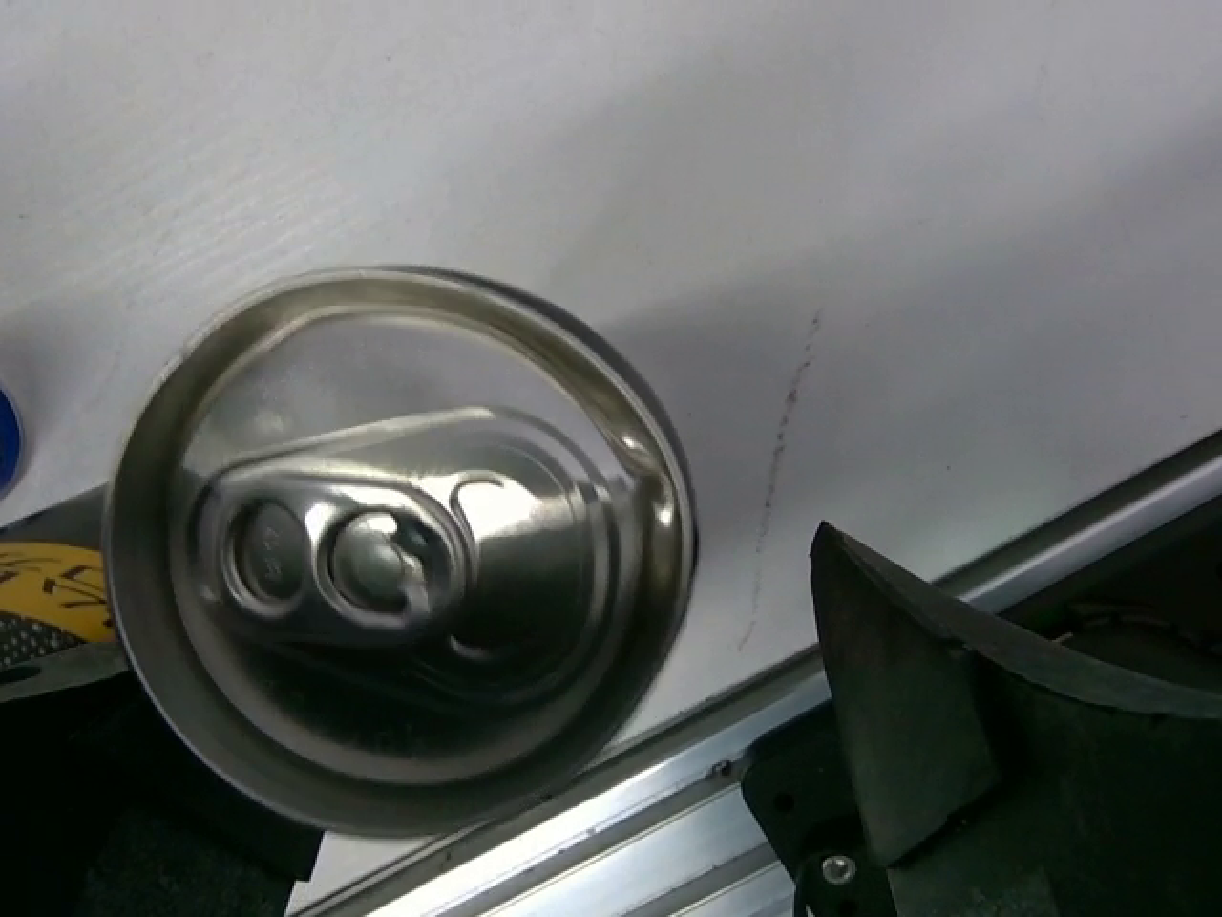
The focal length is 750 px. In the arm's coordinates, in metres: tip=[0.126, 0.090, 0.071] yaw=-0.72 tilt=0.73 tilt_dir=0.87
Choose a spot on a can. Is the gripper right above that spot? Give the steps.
Can: pixel (401, 535)
Going straight down, the gripper lands at: (615, 485)
Gap right in the image ≈ -0.018 m
Gap up in the image ≈ 0.019 m (measured in the arm's xy plane; from this camera angle, the point appears below the landing spot)
Image right, in the arm's axes = (cos(yaw), sin(yaw)) = (cos(-0.72), sin(-0.72)) = (0.752, -0.659)
Image up, in the arm's axes = (-sin(yaw), cos(yaw)) = (0.659, 0.752)
Move = gap right × image right + gap up × image up = -0.018 × (0.752, -0.659) + 0.019 × (0.659, 0.752) = (-0.001, 0.026) m
Target = tip + move = (0.126, 0.090) + (-0.001, 0.026) = (0.125, 0.116) m
Distance to move = √((-0.001)² + 0.026²) = 0.026 m
Lined up (within 0.02 m)? 0.026 ≥ 0.02, so no
